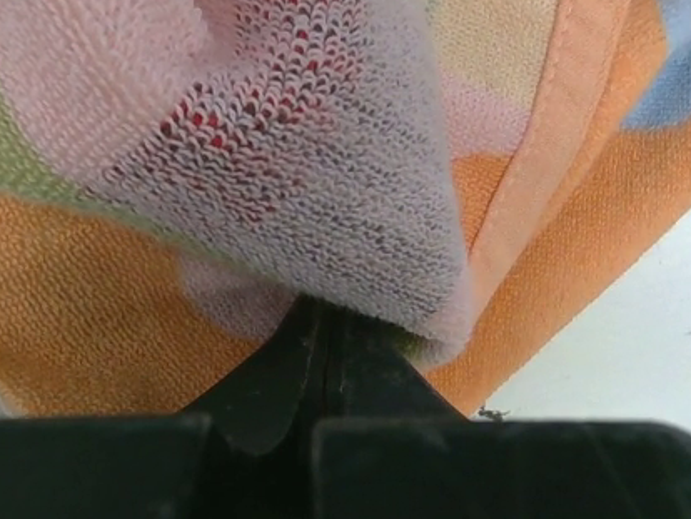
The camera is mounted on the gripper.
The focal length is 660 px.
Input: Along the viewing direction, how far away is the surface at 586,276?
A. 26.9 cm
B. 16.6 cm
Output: B
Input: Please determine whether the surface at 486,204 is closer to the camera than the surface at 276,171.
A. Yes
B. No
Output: B
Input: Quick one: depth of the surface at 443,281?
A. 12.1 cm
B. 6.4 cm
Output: A
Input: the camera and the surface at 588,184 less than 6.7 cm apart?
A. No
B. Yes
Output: A
